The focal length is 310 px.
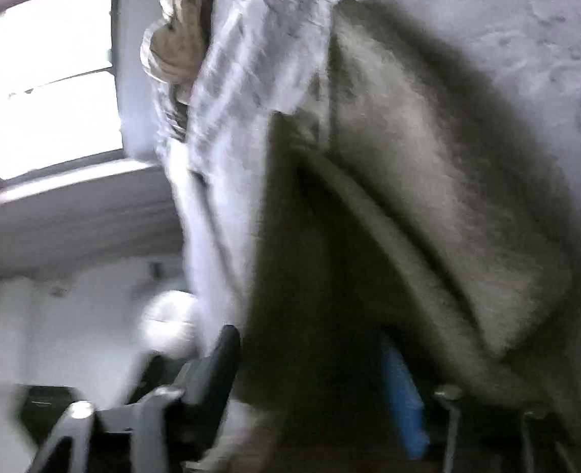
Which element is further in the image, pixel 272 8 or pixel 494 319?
pixel 272 8

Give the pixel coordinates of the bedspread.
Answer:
[570, 34]

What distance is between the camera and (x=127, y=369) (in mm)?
1631

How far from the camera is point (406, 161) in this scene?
0.332 feet

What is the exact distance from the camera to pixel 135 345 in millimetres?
1762

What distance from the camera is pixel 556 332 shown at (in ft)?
0.22

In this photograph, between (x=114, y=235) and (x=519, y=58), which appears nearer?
(x=519, y=58)

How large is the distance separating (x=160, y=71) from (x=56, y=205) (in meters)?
1.75

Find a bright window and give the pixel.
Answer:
(47, 80)

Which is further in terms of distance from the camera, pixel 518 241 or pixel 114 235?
pixel 114 235

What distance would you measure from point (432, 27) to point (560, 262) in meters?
0.10

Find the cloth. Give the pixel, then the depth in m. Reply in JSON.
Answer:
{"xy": [428, 191], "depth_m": 0.093}

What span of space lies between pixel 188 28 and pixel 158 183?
5.551 ft

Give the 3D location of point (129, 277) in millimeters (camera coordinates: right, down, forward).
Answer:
(-1227, 300, 2116)

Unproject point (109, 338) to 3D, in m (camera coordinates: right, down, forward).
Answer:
(-1.226, 0.663, 1.744)

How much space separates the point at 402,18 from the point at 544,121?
8.1 centimetres

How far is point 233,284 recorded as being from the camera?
588mm

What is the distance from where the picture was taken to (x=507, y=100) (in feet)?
0.25

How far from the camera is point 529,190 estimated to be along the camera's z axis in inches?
2.98

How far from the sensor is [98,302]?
191.3cm
